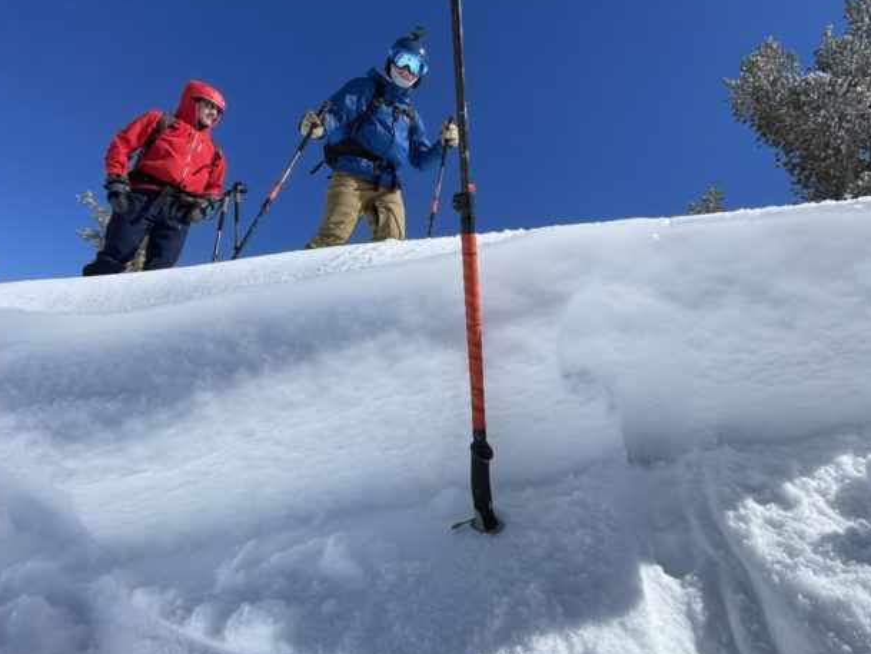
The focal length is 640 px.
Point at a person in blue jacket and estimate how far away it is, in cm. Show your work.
Position in the image: (374, 145)
Edges: (345, 242), (419, 27)
Apparent size = sqrt((419 - 345)^2 + (242 - 27)^2) = 227 px
True size: about 138.5 cm
Distance from the camera = focal length * true size / apparent size = 640 * 138.5 / 227 = 390.5 cm
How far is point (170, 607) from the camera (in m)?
1.459
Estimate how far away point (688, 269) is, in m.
1.716
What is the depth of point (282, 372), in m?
1.616
